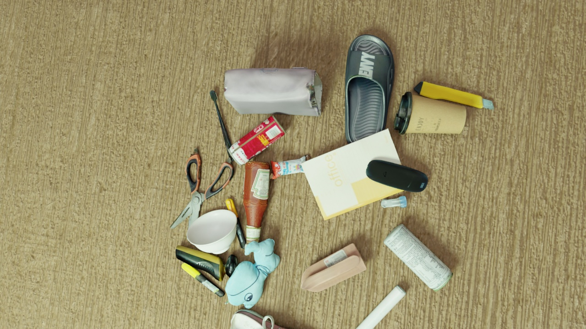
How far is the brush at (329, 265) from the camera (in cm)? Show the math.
Opposite edges: (300, 286), (361, 255)
Physical span across the line of sight ≈ 14.7 cm
Apparent span = √((361 - 300)² + (286 - 255)²) = 68 px
Focal length ≈ 420 px
Depth = focal length · physical span / apparent span = 420 · 14.7 / 68 = 90.8 cm
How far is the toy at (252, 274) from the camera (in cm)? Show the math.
Opposite edges: (269, 238), (235, 305)
Physical span across the line of sight ≈ 16.9 cm
Apparent span = √((269 - 235)² + (305 - 238)²) = 75 px
Depth = focal length · physical span / apparent span = 420 · 16.9 / 75 = 94.6 cm
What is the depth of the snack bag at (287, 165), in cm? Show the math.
Opposite edges: (270, 165), (308, 158)
Physical span across the line of sight ≈ 8.8 cm
Apparent span = √((308 - 270)² + (165 - 158)²) = 39 px
Depth = focal length · physical span / apparent span = 420 · 8.8 / 39 = 94.8 cm
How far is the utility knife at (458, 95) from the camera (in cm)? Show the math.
Opposite edges: (414, 87), (493, 106)
Physical span across the line of sight ≈ 18.0 cm
Apparent span = √((493 - 414)² + (106 - 87)²) = 81 px
Depth = focal length · physical span / apparent span = 420 · 18.0 / 81 = 93.3 cm
